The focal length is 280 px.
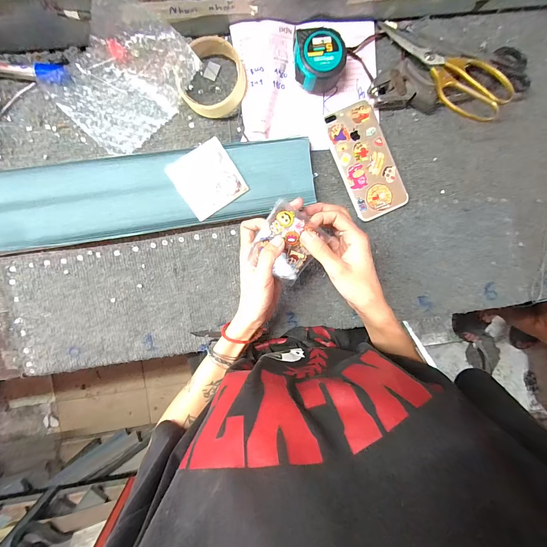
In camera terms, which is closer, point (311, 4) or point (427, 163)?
point (311, 4)

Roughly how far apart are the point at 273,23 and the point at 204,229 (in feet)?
0.91

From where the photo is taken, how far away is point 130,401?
50.32 inches

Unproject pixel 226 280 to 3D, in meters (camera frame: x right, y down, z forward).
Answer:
(-0.066, 0.010, 0.392)

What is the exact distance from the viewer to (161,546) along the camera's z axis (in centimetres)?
16.5

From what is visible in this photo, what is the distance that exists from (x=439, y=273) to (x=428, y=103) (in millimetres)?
234

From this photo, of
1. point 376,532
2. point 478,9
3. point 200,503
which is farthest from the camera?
point 478,9

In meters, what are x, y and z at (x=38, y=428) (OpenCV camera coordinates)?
(-1.027, 0.678, 1.226)

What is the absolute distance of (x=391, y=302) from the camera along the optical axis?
0.41m

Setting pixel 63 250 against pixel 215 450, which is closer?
pixel 215 450

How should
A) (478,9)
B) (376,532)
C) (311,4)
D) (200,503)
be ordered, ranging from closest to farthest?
(376,532), (200,503), (311,4), (478,9)

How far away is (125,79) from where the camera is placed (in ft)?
1.19

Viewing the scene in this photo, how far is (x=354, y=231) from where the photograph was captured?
30.1 centimetres

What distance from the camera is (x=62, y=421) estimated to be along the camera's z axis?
1.27 meters

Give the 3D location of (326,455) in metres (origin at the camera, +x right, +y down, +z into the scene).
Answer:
(0.034, 0.118, 0.182)

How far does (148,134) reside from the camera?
37.2cm

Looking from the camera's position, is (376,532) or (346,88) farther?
(346,88)

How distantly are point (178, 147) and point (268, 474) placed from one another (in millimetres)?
378

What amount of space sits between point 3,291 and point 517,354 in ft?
6.00

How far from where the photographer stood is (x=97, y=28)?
1.070ft

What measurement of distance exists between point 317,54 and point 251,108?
0.10 meters

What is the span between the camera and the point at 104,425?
4.123 feet

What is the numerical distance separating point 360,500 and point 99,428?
147.2cm
